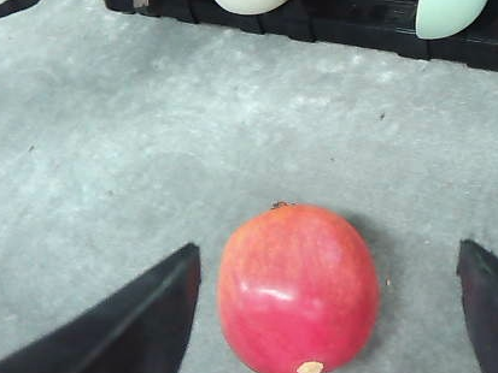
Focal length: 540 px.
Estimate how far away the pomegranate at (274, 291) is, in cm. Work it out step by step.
True size ≈ 7.4 cm
Endpoints: (217, 291), (379, 291)
Size in the image = 379 - 217 = 162 px
Distance from the camera = focal length * true size / size in the image = 540 * 7.4 / 162 = 24.7 cm
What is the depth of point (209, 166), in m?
0.38
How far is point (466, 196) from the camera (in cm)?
30.0
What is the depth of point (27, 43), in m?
0.54
